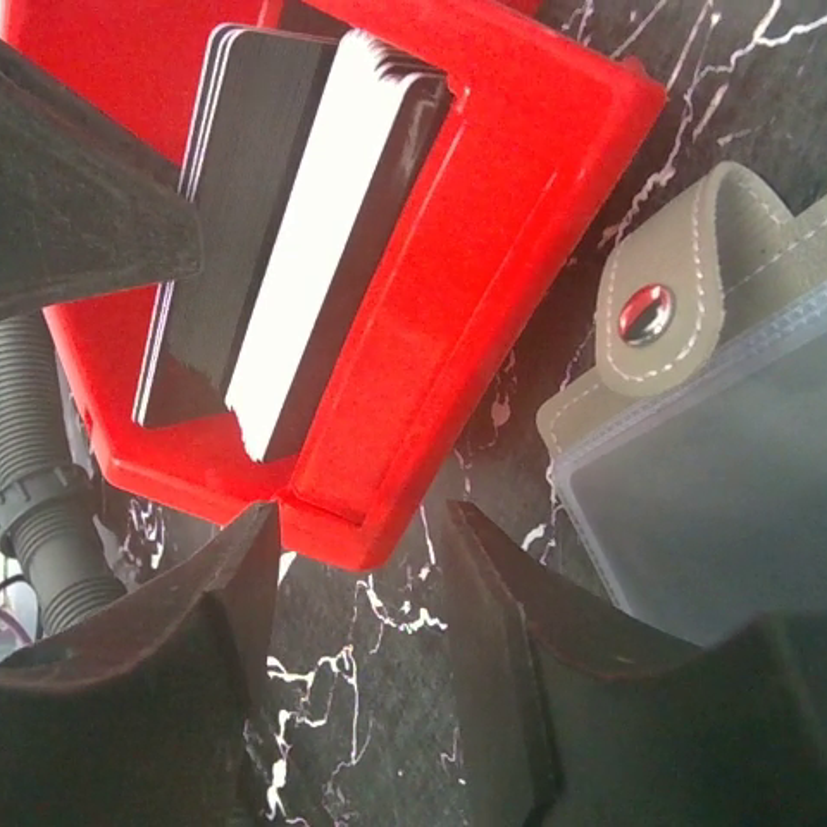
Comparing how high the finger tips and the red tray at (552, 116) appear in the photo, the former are lower.
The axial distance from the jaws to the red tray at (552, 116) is 2cm.
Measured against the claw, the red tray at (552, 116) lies right.
